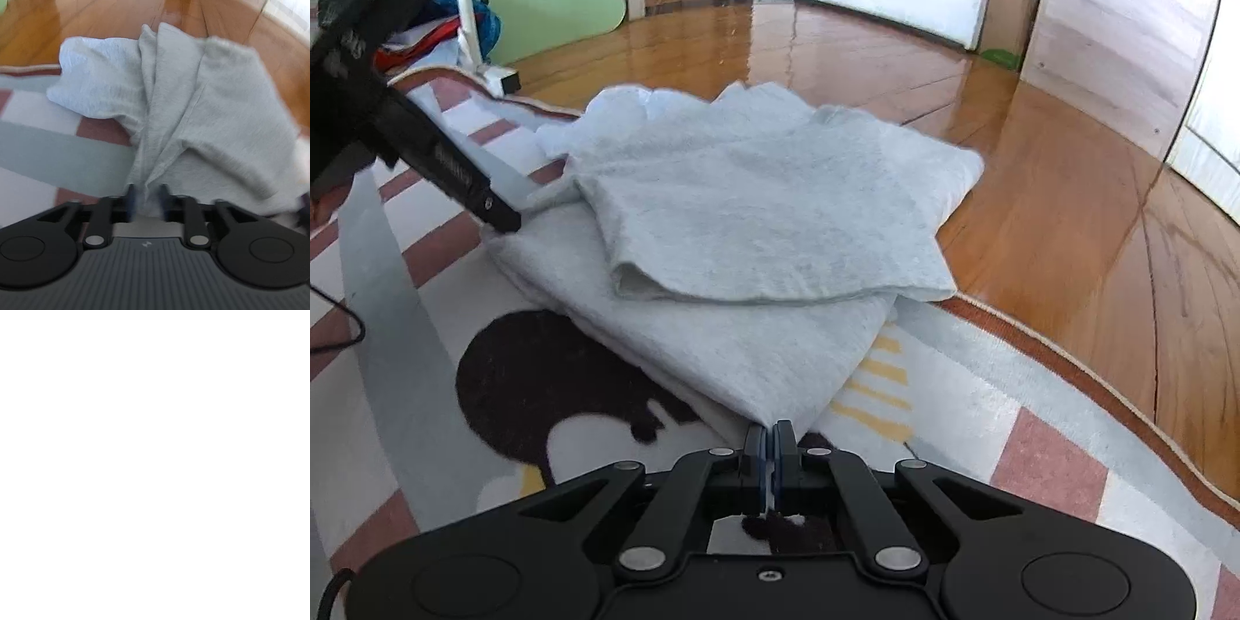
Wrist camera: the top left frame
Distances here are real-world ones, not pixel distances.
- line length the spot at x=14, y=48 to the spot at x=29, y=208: 42.0 centimetres
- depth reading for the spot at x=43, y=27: 33.4 centimetres
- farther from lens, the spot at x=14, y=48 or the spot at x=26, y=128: the spot at x=14, y=48
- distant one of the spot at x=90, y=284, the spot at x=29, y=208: the spot at x=29, y=208
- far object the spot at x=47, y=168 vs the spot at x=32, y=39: the spot at x=32, y=39
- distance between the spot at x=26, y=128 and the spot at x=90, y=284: 25.5 centimetres
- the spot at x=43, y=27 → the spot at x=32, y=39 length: 6.5 centimetres
